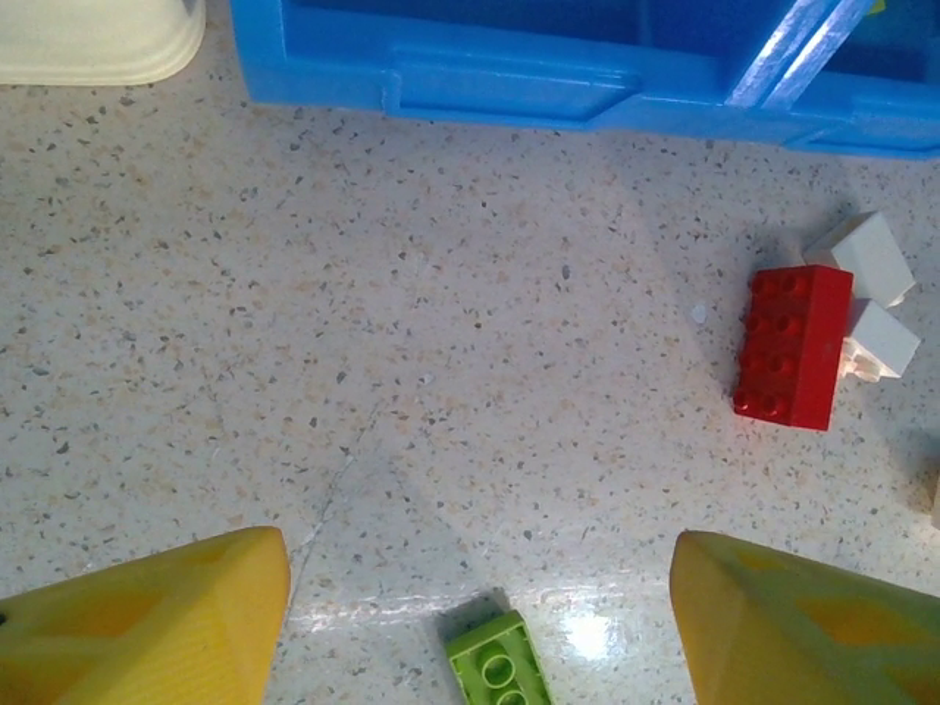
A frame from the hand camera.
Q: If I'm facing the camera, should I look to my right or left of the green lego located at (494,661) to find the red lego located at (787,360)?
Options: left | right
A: left
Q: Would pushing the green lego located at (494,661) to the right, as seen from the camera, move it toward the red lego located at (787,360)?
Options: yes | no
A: yes
